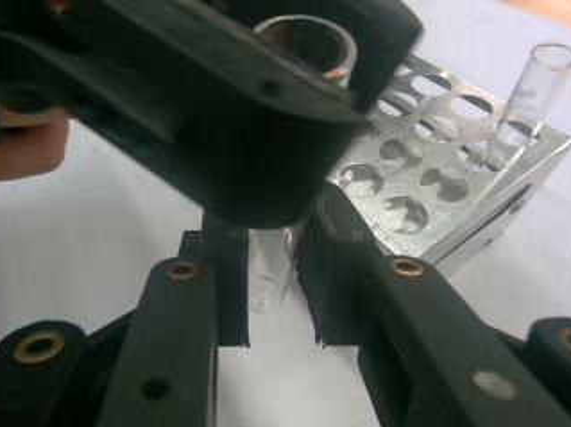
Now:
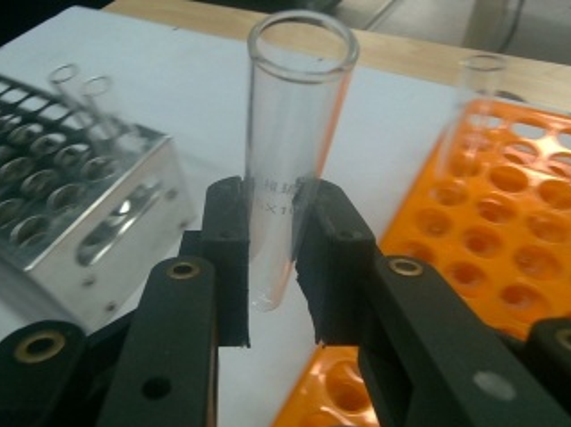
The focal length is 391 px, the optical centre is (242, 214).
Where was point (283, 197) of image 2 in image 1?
moved
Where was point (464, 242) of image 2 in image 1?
out of view
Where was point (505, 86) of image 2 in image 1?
out of view
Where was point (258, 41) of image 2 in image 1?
moved
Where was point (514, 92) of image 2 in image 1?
out of view
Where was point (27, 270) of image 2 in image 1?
hidden
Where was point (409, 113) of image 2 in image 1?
out of view
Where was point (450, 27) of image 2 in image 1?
out of view
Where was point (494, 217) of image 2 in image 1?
out of view
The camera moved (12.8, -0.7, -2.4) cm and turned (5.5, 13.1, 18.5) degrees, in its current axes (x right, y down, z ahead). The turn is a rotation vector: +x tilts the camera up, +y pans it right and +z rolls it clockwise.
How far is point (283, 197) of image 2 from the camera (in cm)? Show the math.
In image 1: it moved, so can't triangulate
Estimated depth ≈ 7.8 cm
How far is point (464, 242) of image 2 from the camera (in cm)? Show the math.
In image 1: out of view, so can't triangulate
Estimated depth ≈ 18.0 cm
